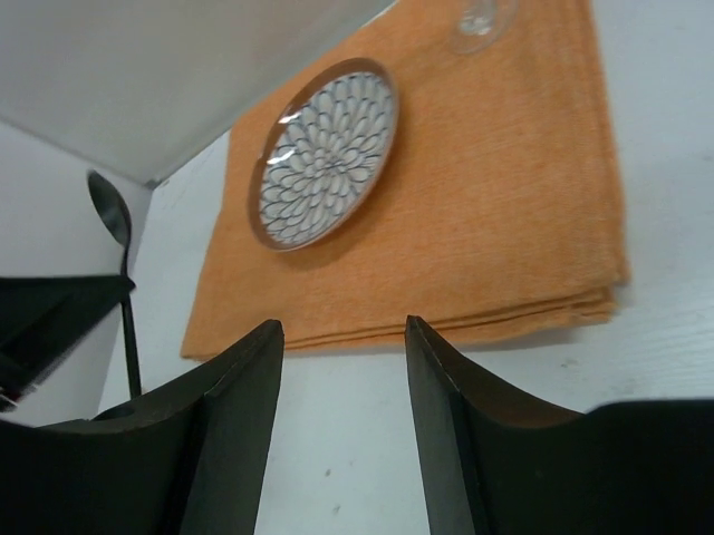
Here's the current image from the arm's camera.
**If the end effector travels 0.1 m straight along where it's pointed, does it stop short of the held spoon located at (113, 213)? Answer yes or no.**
Yes.

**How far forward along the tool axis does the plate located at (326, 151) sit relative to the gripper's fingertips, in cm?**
31.1 cm.

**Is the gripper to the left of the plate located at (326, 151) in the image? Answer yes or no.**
No.

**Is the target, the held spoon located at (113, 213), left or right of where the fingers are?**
Left.

